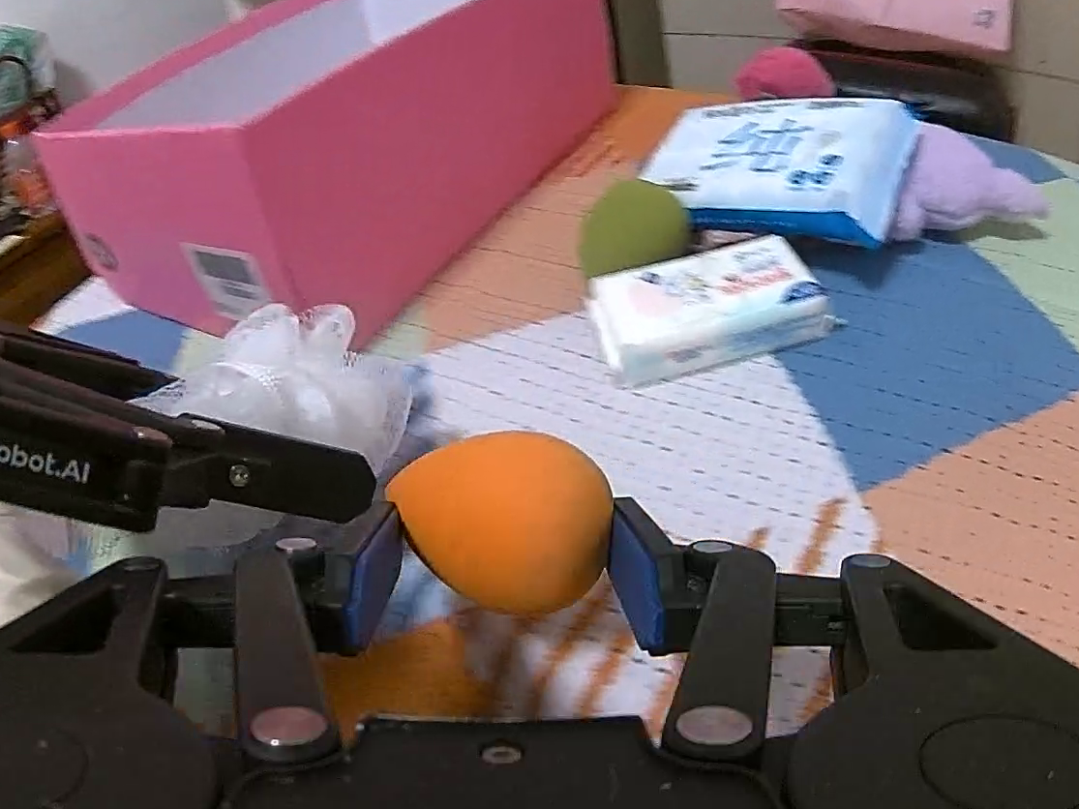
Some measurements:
Input: Which is nearest the camera out of the pink box and the orange sponge egg?
Output: The orange sponge egg
Input: How distant is the orange sponge egg located at (508, 517) from the pink box located at (330, 146)? A rough figure will do.
Output: About 179 mm
Input: Set the gripper width for the orange sponge egg: how wide is it? A rough figure will do.
Output: About 37 mm
